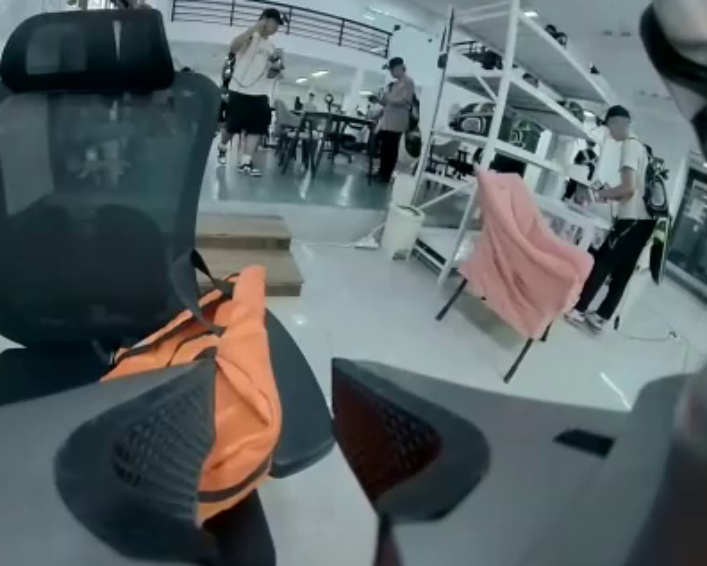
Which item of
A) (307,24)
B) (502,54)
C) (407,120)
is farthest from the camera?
(307,24)

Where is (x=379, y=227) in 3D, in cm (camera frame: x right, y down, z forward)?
(21.8, -44.2, 219.6)

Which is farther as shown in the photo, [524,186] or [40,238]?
[524,186]

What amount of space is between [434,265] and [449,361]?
920 mm

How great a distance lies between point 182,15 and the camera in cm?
255.9

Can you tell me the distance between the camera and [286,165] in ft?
9.128

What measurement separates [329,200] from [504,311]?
1.463m

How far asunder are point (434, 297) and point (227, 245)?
1.374m

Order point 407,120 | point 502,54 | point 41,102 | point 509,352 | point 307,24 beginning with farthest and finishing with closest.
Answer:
point 307,24 > point 407,120 > point 502,54 > point 509,352 > point 41,102

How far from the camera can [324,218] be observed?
6.539ft

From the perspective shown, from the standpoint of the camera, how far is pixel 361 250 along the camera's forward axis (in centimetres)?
213.8

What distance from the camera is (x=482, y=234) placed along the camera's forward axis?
136.5 centimetres

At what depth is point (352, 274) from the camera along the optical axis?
181.5 cm

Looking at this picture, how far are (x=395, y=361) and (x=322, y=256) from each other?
0.930 m

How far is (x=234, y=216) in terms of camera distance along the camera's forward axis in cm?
162.3

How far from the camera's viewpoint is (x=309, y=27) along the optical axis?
10.793 feet

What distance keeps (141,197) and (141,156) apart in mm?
78

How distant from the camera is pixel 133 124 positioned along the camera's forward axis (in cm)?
31.9

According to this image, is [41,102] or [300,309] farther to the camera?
[300,309]

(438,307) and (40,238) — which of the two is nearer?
(40,238)

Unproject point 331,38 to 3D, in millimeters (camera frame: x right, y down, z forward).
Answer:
(-131, -4145, 3497)

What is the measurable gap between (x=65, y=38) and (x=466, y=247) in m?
2.478

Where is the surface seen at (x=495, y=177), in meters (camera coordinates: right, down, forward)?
(0.800, -0.537, 1.392)
